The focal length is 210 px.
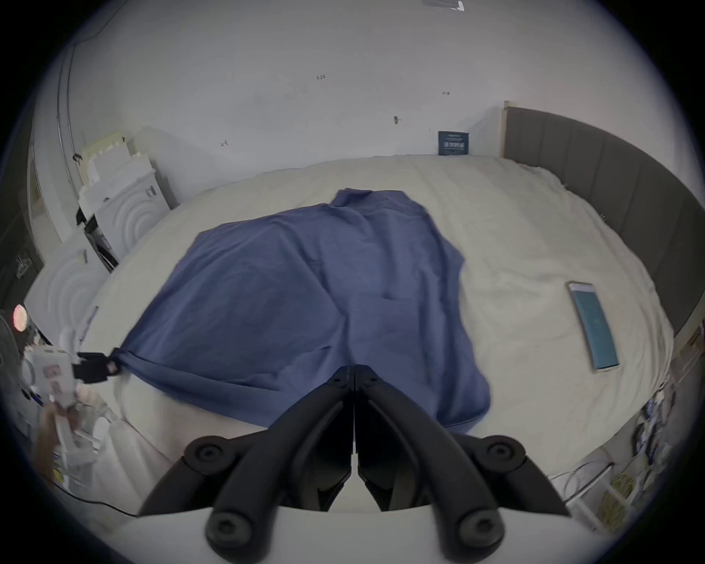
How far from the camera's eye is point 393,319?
0.804ft

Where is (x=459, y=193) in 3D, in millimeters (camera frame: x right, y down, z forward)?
(272, -226, 457)

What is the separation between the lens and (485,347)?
0.654ft

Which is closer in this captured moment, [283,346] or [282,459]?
[282,459]

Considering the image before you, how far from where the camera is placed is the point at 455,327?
221mm

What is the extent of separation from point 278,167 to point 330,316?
111.0cm

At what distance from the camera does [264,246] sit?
15.34 inches

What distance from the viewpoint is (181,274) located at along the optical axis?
362mm

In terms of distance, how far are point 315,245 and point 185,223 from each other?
718 millimetres

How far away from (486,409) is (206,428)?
30.4cm

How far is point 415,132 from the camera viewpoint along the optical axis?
2.833 ft

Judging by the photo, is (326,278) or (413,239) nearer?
(326,278)

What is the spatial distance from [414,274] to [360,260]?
0.09 metres

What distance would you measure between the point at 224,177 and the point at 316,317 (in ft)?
4.32

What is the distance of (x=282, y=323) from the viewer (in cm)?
26.3

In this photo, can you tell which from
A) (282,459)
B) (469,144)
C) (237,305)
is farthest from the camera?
(469,144)

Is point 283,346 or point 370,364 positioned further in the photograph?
point 283,346

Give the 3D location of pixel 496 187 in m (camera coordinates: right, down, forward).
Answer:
(0.419, -0.275, 0.469)

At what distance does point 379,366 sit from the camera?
204mm

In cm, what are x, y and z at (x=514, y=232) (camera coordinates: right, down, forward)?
(32.2, -9.9, 32.5)

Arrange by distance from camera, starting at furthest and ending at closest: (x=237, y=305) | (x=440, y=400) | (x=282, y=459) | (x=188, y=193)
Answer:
1. (x=188, y=193)
2. (x=237, y=305)
3. (x=440, y=400)
4. (x=282, y=459)

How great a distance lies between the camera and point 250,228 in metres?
0.45

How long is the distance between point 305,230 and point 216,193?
2.899 feet
